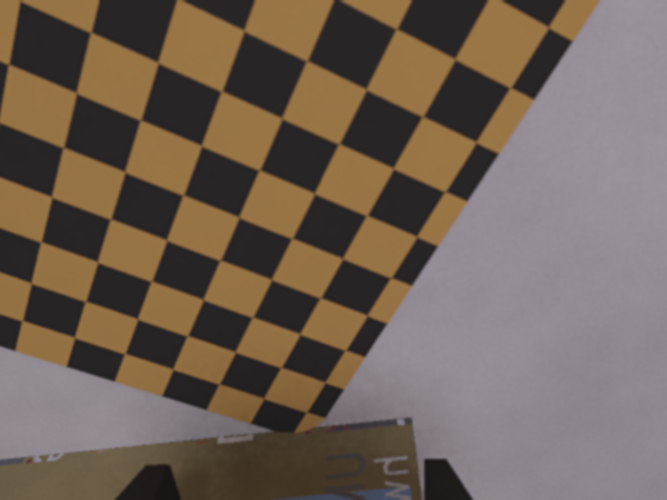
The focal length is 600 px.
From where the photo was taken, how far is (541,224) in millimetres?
127

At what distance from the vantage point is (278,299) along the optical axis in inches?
5.39

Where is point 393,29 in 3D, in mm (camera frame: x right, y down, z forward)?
(11, -39, 104)

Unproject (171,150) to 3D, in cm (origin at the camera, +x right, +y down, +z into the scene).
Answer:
(-3.2, -1.9, 11.8)

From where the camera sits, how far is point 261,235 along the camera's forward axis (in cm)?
12.8

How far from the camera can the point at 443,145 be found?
116 millimetres

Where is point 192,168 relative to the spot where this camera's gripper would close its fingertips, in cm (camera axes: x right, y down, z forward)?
(-2.1, -6.4, -0.1)

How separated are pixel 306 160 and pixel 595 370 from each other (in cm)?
9.3

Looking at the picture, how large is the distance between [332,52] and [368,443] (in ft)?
0.323

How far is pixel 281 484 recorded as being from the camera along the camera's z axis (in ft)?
0.487

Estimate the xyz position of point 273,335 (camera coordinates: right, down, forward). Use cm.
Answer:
(-1.4, 2.0, 14.3)

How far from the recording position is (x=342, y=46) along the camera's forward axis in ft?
0.348

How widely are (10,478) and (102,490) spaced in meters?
0.029

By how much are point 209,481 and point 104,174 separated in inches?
3.21

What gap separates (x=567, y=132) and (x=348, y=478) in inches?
3.75

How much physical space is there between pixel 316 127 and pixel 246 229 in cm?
2.8

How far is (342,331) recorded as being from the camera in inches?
5.58

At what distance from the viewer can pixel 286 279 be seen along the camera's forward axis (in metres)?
0.134

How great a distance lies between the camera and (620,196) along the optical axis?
4.84 inches
